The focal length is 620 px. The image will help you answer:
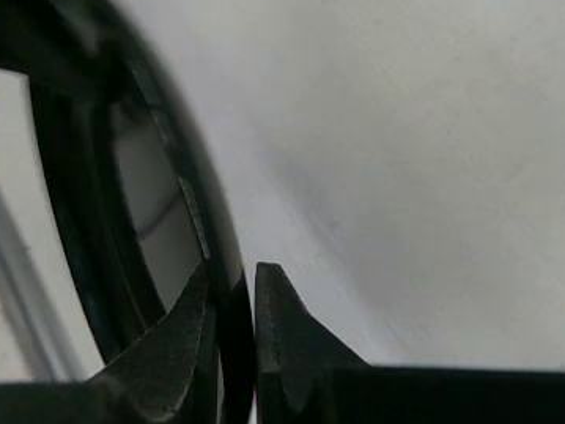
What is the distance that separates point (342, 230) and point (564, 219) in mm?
120

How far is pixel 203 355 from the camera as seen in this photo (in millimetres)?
91

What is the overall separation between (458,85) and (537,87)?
0.136 ft

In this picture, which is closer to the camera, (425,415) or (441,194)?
(425,415)

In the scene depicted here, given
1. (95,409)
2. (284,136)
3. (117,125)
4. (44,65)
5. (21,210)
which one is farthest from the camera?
(21,210)

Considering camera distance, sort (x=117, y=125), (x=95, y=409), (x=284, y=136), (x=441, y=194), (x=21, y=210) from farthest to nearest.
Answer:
(x=21, y=210) > (x=284, y=136) > (x=441, y=194) > (x=117, y=125) > (x=95, y=409)

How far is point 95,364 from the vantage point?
0.430m

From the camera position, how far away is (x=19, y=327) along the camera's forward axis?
1.497 feet

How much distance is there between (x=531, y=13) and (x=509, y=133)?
0.227 ft

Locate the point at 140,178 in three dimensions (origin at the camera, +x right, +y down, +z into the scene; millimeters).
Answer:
(-50, -12, 215)

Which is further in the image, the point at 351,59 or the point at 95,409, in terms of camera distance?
the point at 351,59

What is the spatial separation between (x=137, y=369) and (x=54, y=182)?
0.158 metres

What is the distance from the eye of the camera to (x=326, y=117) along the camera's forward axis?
0.387m

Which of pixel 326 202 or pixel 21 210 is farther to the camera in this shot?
pixel 21 210

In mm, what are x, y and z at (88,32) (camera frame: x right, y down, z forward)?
(-56, -52, 172)

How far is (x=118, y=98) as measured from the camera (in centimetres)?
20.2

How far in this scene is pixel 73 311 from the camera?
0.442m

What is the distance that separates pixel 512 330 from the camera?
339mm

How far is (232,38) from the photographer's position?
41.7 centimetres

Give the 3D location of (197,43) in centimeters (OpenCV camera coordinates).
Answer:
(-6.0, -11.8, 42.7)

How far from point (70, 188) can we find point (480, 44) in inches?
9.86

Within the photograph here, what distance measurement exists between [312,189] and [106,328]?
7.64 inches

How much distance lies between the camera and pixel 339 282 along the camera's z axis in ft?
1.229
